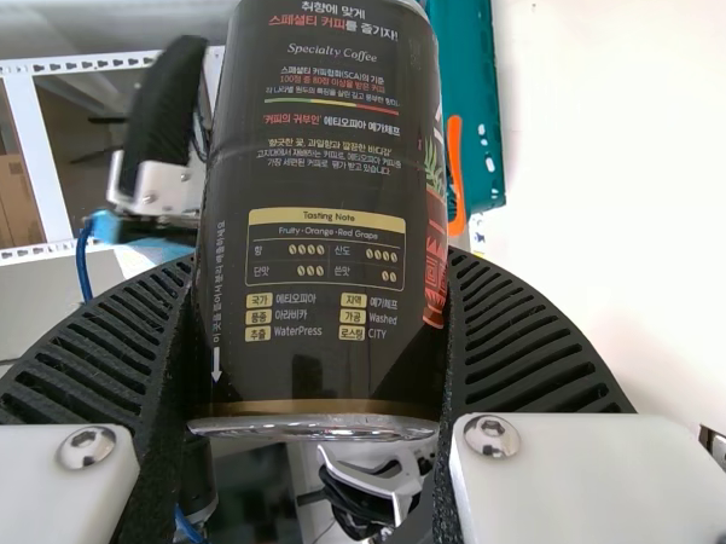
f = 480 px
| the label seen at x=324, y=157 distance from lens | 3.7 inches. |
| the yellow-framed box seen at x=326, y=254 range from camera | 3.6 inches. |
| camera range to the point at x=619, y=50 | 14.1 inches. |
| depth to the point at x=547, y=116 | 17.8 inches. |
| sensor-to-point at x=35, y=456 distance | 2.4 inches. |
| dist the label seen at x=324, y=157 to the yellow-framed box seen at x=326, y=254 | 0.8 inches. |
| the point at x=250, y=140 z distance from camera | 3.8 inches. |
